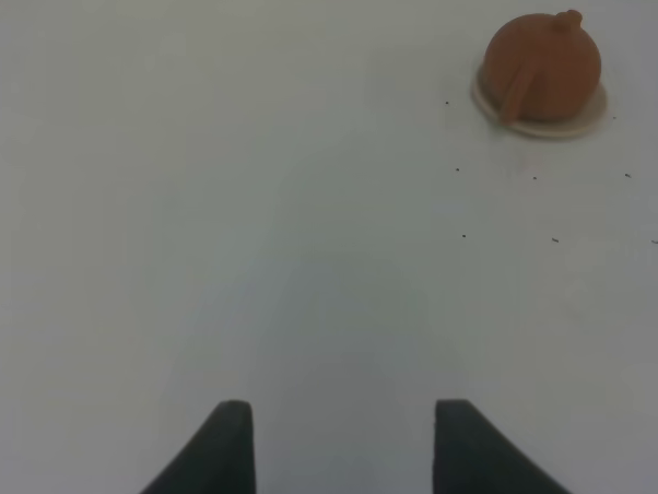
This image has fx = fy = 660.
how far the point at (x=536, y=177) from the point at (x=528, y=119)
Measure in mm. Answer in a sentence.
Answer: The vector from the point at (x=536, y=177) to the point at (x=528, y=119) has a length of 47 millimeters.
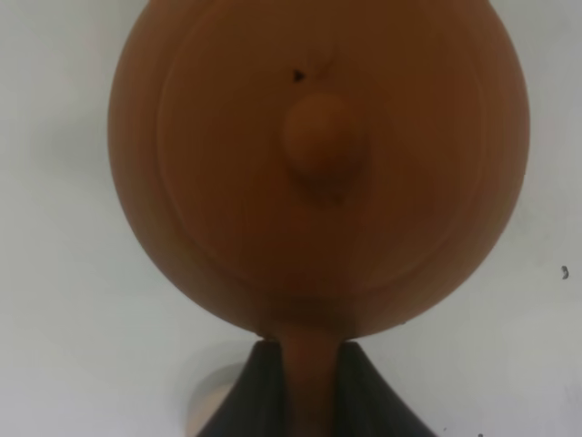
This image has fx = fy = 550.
how far the point at (x=529, y=219) from the point at (x=550, y=39)
Measure in mm. Answer in a sentence.
Answer: The vector from the point at (x=529, y=219) to the point at (x=550, y=39) has a length of 62 millimeters.
